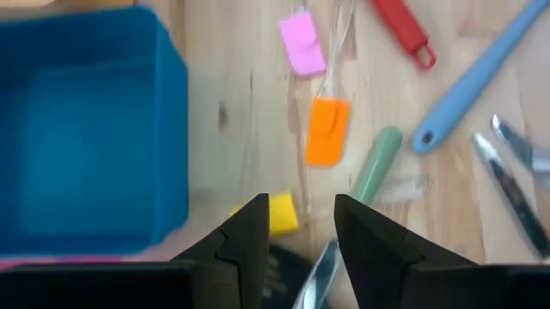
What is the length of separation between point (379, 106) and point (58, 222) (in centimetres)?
31.9

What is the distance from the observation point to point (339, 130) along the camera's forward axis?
24.3 centimetres

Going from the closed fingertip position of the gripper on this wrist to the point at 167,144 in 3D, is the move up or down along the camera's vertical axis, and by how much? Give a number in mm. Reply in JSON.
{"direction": "up", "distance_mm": 29}

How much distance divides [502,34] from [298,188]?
0.220 meters

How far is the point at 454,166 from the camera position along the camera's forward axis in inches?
9.16

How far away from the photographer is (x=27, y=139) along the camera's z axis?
0.278 meters

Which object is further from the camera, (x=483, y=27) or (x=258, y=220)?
(x=483, y=27)

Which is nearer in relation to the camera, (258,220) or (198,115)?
(258,220)

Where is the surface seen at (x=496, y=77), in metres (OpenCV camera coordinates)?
(0.188, -0.068, 0.237)

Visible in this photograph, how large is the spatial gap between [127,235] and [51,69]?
19.1 centimetres

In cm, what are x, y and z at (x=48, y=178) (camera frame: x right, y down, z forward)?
(-22.5, 2.1, 27.0)

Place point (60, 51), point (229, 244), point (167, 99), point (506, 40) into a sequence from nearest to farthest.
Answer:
point (229, 244)
point (167, 99)
point (506, 40)
point (60, 51)

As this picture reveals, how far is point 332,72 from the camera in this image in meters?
0.254

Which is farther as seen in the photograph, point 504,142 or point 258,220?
point 504,142

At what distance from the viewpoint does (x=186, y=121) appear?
25.5 cm

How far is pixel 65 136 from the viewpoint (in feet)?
0.899

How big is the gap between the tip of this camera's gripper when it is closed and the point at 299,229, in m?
0.138

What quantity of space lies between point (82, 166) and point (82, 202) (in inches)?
1.34

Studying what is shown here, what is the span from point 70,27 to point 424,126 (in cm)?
32.0

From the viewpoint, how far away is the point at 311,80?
0.255 meters

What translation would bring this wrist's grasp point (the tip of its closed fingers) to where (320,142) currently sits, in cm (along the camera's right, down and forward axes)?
(2.7, -3.2, 13.4)

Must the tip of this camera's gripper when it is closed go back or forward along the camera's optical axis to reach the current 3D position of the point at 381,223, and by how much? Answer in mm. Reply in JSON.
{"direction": "back", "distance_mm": 31}

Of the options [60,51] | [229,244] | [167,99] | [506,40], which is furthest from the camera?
[60,51]

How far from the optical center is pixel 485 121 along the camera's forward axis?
0.234 meters

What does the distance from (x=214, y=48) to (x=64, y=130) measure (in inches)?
6.74

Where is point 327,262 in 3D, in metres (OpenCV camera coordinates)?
(0.040, 0.084, 0.223)

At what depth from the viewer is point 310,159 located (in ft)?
0.798
